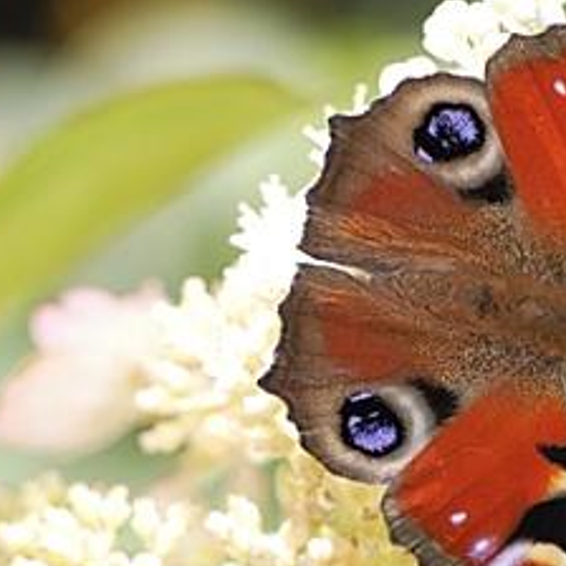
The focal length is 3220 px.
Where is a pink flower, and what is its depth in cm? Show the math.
Position in the image: (79, 372)
Edges: (21, 448), (147, 284)
Size in pixels = √((147 − 21)² + (448 − 284)²) = 207 px
Real size ≈ 1.8 cm
Distance from the camera = focal length × real size / size in pixels = 3220 × 1.8 / 207 = 28.0 cm
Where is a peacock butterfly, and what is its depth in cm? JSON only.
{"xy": [488, 299], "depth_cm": 25.0}
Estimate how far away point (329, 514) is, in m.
0.243
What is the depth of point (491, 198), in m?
0.251
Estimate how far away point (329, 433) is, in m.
0.231
